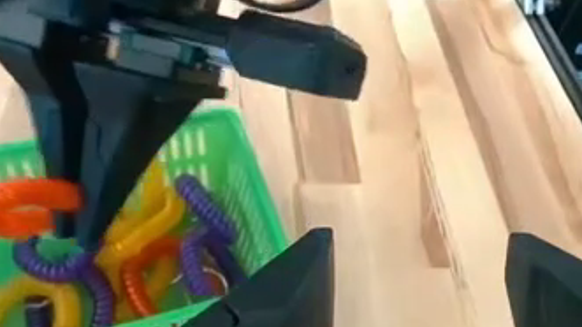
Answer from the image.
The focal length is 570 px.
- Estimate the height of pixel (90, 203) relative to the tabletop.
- 0.094 m
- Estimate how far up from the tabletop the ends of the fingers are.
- 0.185 m
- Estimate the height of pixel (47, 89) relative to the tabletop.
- 0.129 m
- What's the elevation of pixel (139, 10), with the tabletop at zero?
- 0.157 m
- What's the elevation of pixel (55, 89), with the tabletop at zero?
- 0.128 m
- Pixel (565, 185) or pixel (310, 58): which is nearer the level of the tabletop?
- Pixel (565, 185)
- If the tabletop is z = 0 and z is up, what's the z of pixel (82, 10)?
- 0.158 m
